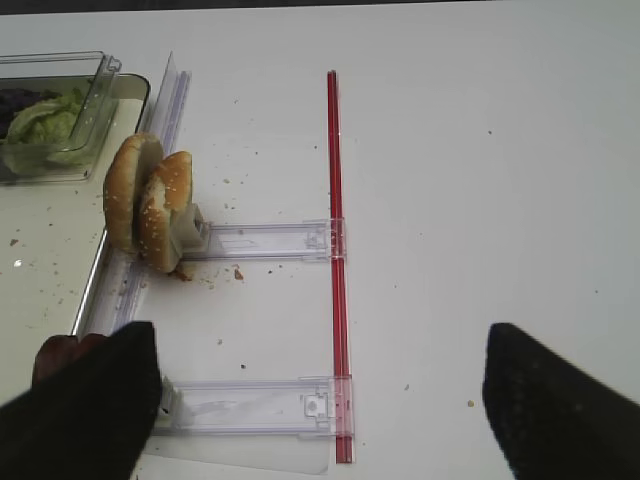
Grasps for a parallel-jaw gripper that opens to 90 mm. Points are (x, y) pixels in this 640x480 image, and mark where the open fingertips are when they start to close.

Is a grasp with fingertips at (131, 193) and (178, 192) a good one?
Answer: No

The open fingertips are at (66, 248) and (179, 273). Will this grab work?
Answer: No

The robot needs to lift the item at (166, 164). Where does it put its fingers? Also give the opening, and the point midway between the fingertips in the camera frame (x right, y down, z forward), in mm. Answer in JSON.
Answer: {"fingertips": [[94, 190], [215, 194]], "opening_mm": 87, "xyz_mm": [-120, -23, 349]}

